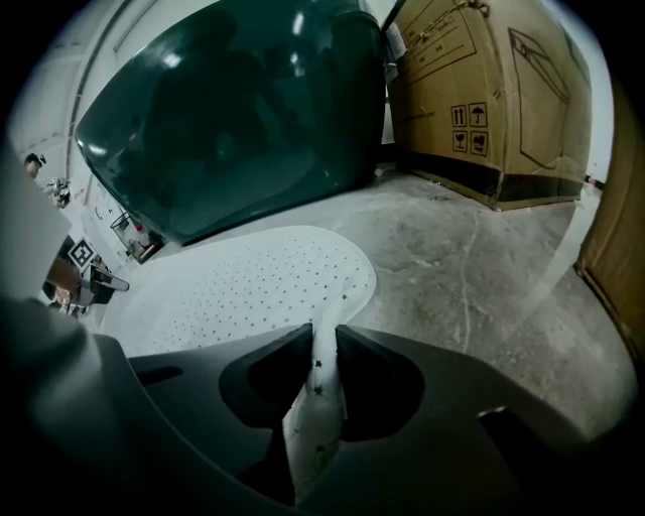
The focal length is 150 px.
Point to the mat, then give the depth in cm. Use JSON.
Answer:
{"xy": [252, 277], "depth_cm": 16.7}

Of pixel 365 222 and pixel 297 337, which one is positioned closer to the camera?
pixel 297 337

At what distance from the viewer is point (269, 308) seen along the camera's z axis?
0.451 ft

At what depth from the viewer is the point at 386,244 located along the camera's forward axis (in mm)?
190

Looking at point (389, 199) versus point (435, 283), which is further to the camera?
point (389, 199)

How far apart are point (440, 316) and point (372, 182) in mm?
440

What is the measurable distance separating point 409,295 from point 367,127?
0.39 meters

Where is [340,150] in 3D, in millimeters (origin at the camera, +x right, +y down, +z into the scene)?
(38, -237, 318)

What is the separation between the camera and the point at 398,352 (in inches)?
2.39

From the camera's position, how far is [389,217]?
9.70 inches

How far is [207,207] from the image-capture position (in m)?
0.35

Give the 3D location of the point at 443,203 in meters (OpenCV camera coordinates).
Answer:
(0.234, -0.096, 0.246)

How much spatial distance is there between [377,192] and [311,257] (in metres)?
0.28

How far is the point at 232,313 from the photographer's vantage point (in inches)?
5.42

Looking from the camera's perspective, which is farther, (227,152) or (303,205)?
(303,205)

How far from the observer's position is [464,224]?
181mm

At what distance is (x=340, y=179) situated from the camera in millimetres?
365

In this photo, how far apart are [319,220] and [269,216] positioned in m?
0.18
